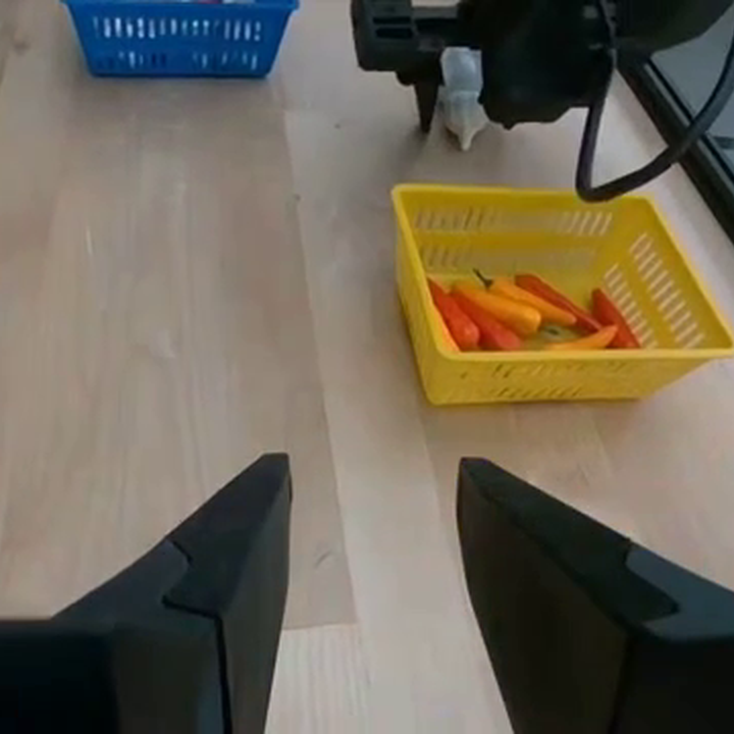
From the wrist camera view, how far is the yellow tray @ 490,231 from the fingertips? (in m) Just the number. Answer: 0.287
